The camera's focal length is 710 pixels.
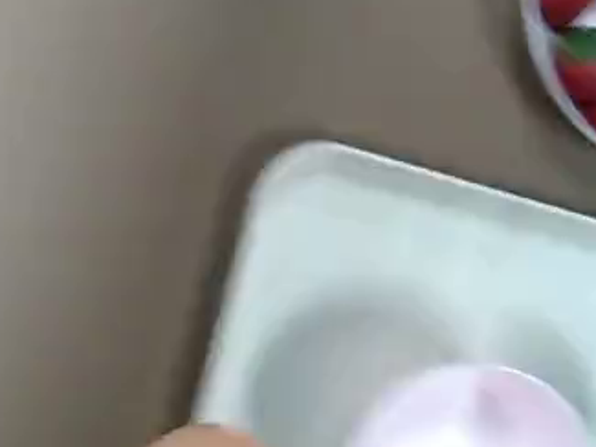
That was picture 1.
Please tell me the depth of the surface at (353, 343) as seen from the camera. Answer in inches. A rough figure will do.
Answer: It's roughly 14 in from the lens.
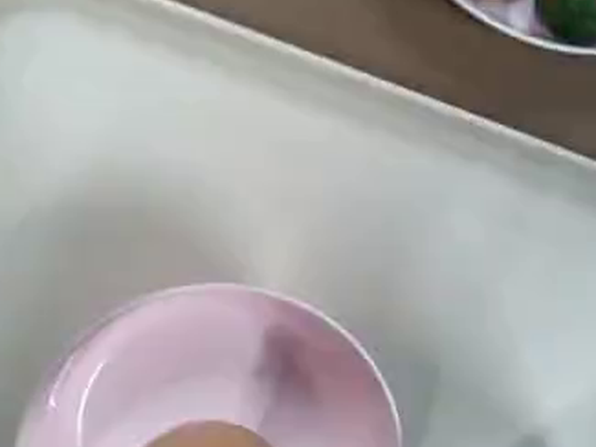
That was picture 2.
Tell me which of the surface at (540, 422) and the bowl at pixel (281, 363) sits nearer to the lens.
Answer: Pretty sure it's the bowl at pixel (281, 363).
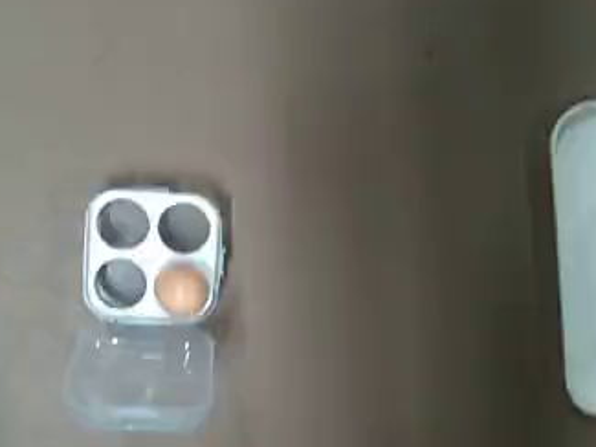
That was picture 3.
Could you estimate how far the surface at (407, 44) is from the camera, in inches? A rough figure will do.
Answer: About 23 in from the camera.
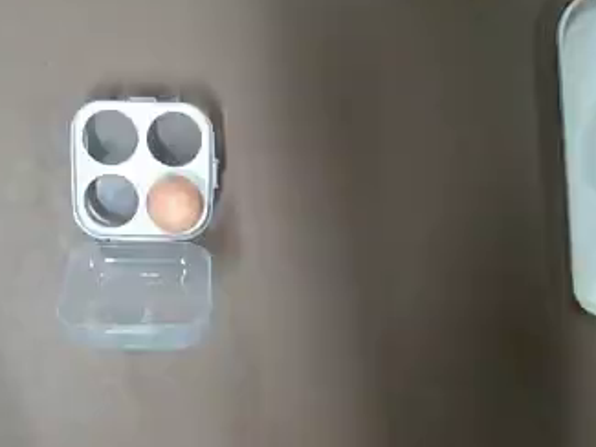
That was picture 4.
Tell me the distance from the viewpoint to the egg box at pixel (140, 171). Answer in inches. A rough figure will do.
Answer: 21 in.
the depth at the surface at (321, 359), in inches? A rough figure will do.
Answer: Its depth is about 24 in.
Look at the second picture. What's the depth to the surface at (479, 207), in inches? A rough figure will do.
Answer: It's 11 in away.
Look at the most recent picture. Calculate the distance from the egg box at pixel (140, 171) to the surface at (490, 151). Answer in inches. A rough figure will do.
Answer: Best guess: 11 in.
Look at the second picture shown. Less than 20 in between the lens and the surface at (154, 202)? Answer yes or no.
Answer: yes
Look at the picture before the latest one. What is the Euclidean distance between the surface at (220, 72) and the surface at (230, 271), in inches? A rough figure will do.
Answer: Around 6 in.
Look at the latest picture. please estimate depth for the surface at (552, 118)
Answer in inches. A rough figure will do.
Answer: About 23 in.
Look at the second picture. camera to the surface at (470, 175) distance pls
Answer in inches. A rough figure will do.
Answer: Depth: 11 in.
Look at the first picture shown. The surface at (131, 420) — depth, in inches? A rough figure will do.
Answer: 13 in.
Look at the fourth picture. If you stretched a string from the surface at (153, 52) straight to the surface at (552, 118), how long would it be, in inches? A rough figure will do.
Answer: Just about 13 in.
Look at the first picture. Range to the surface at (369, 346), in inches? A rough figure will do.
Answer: The surface at (369, 346) sits about 14 in away.
